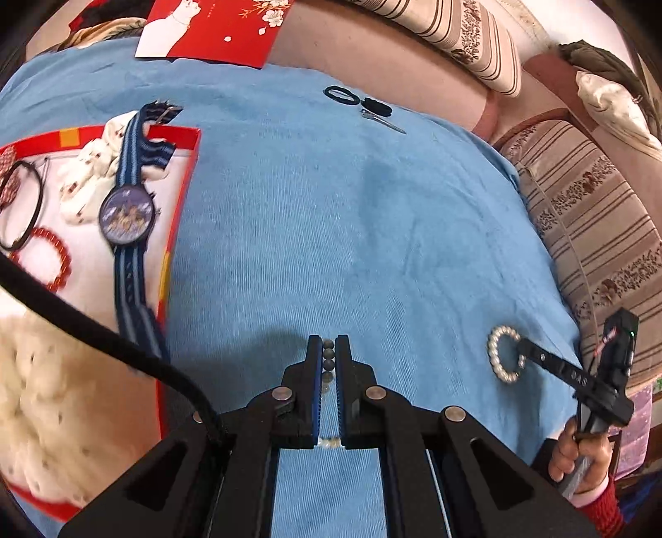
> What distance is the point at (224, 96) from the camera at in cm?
Roughly 21.2cm
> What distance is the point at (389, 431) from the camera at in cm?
Roughly 6.1cm
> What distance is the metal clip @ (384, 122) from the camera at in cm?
Roughly 33.0cm
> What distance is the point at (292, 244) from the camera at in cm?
Roughly 17.7cm
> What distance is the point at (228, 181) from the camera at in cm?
Roughly 17.6cm
